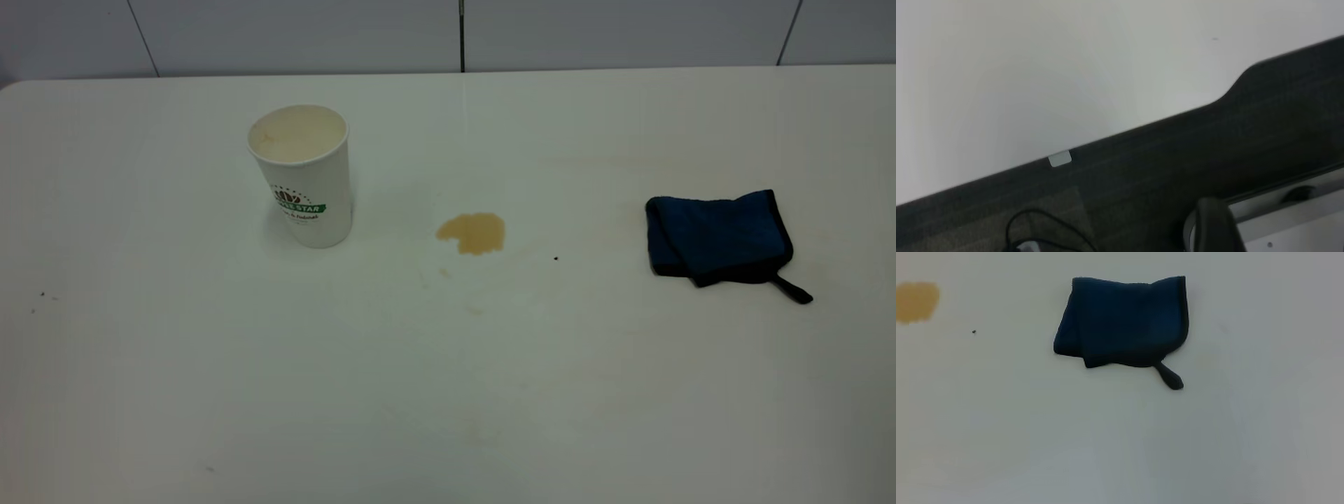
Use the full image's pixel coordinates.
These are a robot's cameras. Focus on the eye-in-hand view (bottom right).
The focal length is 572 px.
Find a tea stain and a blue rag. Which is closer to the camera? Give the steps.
Tea stain: at (907, 301), depth ~ 63.8 cm
Blue rag: at (1123, 320), depth ~ 58.0 cm
Comparison: 58.0 < 63.8
Closer: blue rag
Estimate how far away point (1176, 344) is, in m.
0.569
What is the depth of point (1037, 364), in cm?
58.1
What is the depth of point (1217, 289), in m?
0.622
